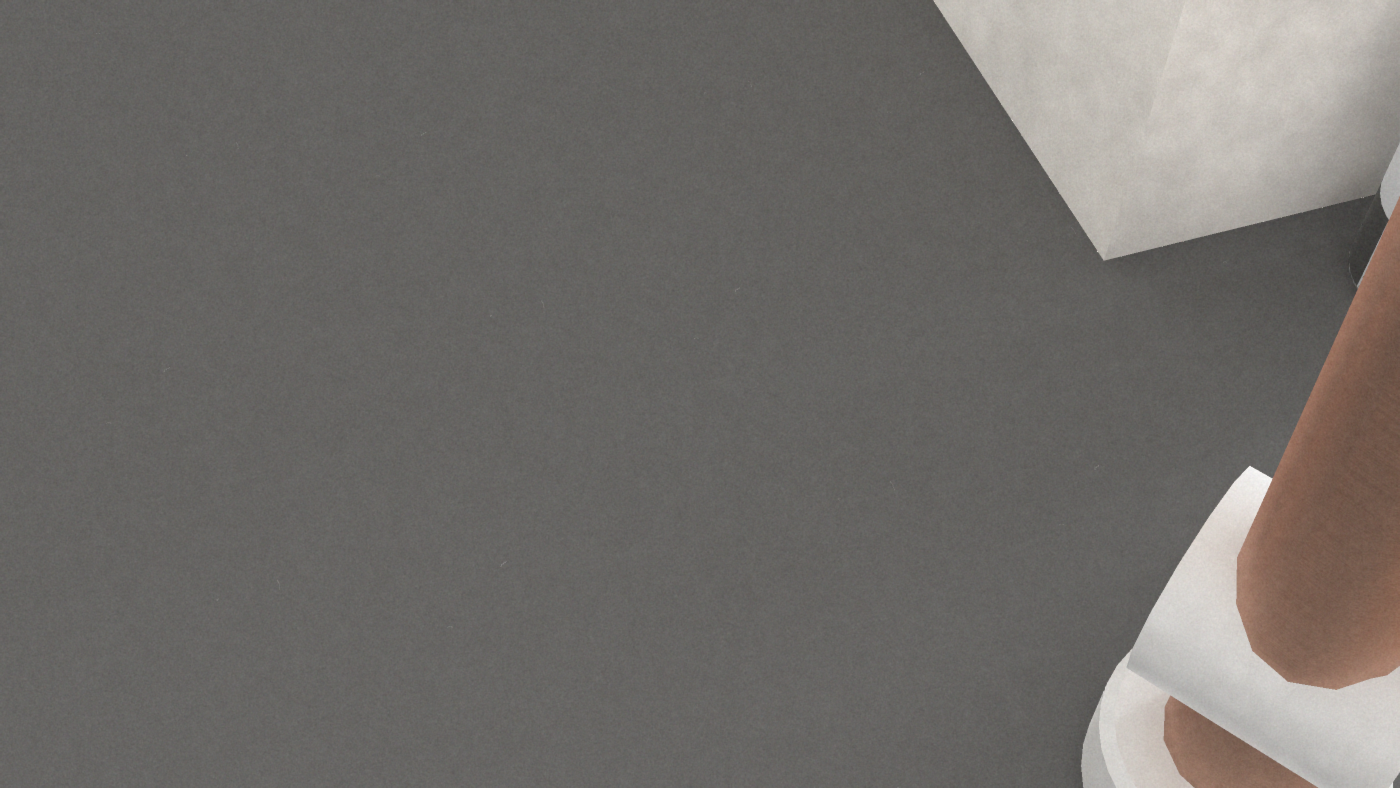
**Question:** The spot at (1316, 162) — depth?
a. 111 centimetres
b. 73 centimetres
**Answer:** b

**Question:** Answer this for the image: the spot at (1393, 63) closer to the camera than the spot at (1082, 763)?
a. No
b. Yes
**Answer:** a

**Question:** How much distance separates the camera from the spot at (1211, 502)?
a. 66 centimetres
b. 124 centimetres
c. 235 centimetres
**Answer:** a

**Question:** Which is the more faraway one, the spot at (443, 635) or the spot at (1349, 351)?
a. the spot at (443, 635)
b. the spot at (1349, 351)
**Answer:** a

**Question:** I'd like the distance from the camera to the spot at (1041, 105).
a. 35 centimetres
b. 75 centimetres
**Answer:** b

